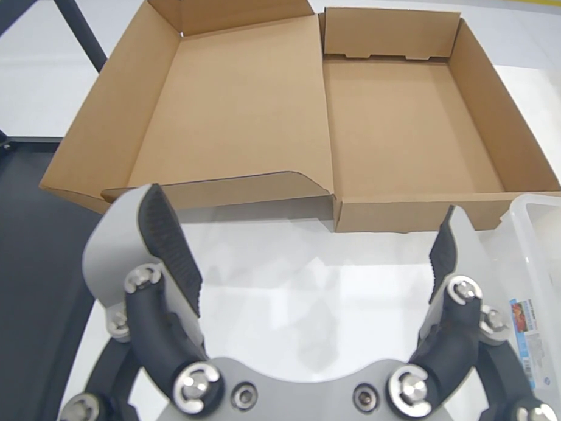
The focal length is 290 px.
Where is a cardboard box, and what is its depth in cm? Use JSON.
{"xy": [219, 98], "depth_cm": 34.3}
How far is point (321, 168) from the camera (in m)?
0.269
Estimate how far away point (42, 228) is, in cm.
31.9
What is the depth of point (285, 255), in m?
0.291
